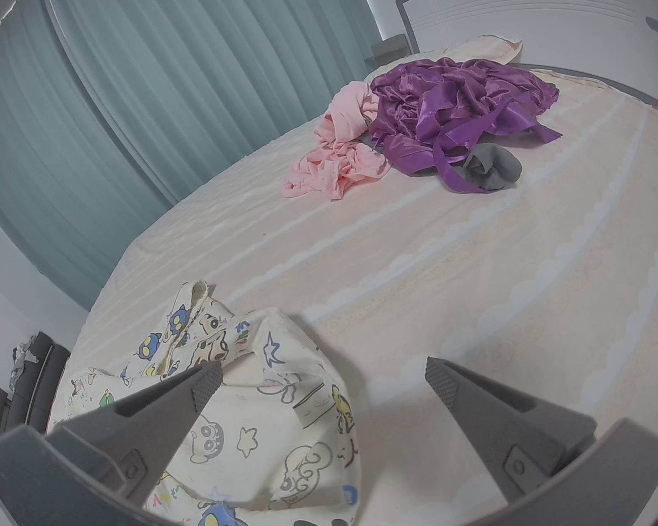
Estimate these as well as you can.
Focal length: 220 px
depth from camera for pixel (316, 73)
About 105.6 cm
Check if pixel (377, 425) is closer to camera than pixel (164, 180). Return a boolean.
True
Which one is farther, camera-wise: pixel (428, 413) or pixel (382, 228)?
Pixel (382, 228)
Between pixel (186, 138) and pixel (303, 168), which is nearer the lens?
Pixel (303, 168)
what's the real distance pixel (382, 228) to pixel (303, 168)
About 22.6 cm
